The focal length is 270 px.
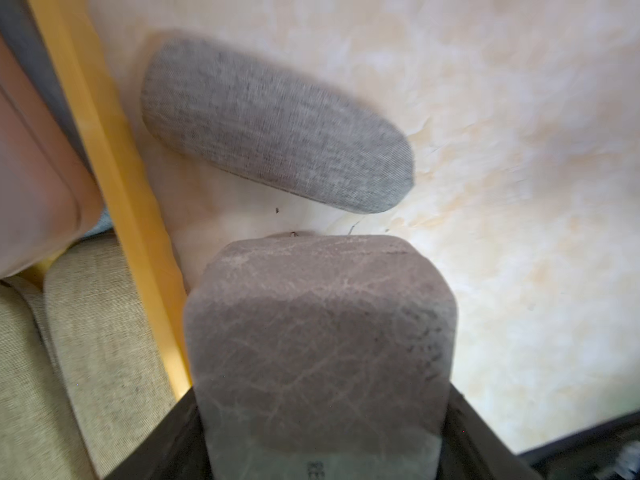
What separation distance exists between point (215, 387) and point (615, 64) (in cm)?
34.5

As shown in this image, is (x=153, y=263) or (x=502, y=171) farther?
(x=502, y=171)

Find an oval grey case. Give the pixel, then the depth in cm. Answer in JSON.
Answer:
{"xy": [275, 125], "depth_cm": 14.2}

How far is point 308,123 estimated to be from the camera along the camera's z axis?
0.146m

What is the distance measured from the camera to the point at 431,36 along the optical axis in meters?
0.187

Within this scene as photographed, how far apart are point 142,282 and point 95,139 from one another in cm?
5.7

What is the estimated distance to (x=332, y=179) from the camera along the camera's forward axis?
0.154 meters

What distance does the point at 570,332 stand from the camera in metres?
0.248

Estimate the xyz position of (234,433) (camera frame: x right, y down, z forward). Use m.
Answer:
(-0.020, 0.043, 0.064)

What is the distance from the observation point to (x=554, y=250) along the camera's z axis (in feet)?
0.760

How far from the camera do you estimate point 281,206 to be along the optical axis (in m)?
0.187

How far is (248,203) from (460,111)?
0.168m

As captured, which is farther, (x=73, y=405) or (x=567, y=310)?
(x=567, y=310)

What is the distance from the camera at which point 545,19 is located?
19.9 cm

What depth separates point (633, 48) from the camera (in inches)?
8.47

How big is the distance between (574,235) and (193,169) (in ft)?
1.016

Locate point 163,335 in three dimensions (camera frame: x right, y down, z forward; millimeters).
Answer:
(-69, 39, 118)

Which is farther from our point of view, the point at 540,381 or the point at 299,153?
the point at 540,381
